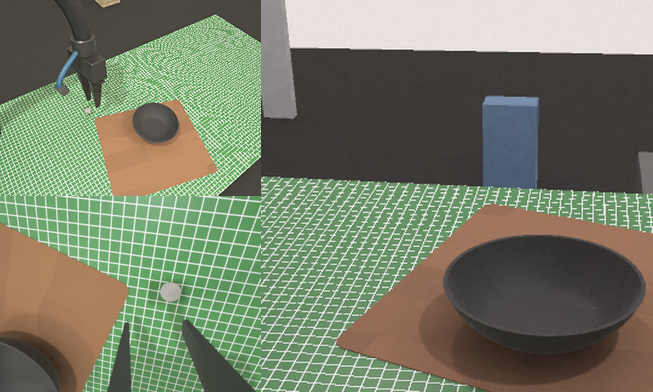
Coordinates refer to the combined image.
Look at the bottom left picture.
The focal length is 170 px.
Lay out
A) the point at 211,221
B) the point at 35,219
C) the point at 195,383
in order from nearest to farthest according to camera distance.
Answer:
the point at 211,221 → the point at 35,219 → the point at 195,383

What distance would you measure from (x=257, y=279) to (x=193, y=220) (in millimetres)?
77

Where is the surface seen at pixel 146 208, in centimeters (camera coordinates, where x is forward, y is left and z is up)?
(14.1, -1.4, 7.3)

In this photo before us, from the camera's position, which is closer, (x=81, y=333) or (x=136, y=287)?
(x=136, y=287)

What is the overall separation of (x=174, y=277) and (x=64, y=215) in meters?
0.118

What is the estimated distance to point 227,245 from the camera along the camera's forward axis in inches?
5.55

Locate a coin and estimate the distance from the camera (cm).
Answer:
[170, 291], 16.2 cm

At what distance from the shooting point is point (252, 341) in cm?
16.8

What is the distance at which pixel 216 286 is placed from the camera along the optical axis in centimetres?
15.5

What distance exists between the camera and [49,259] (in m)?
0.173

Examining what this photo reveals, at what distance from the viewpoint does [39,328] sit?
0.692 ft

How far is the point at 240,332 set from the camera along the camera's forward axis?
0.167 metres

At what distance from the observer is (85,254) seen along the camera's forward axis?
0.544ft

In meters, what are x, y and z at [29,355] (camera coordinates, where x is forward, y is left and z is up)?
(0.177, 0.108, -0.066)

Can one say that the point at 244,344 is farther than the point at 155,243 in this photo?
Yes

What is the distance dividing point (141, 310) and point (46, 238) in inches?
4.79

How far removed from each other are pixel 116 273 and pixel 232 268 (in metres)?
0.106

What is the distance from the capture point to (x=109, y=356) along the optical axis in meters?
0.209
